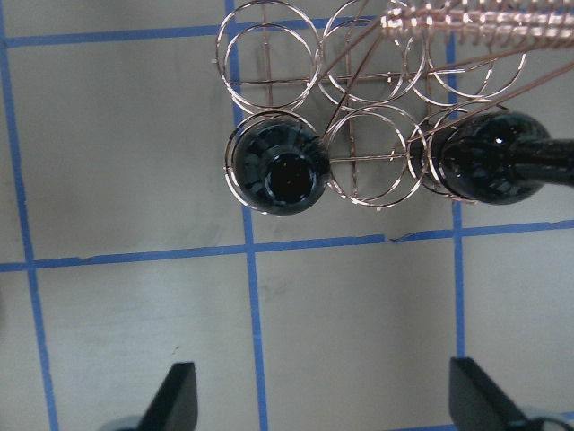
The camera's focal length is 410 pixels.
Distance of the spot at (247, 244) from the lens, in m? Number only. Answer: 0.467
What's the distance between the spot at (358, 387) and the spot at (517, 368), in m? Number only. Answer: 0.193
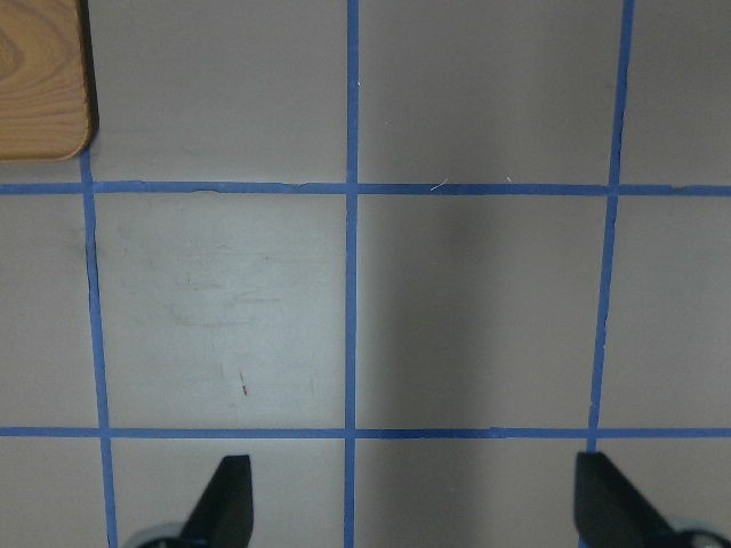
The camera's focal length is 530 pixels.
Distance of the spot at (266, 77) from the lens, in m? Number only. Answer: 0.467
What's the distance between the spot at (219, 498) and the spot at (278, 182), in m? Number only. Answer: 0.388
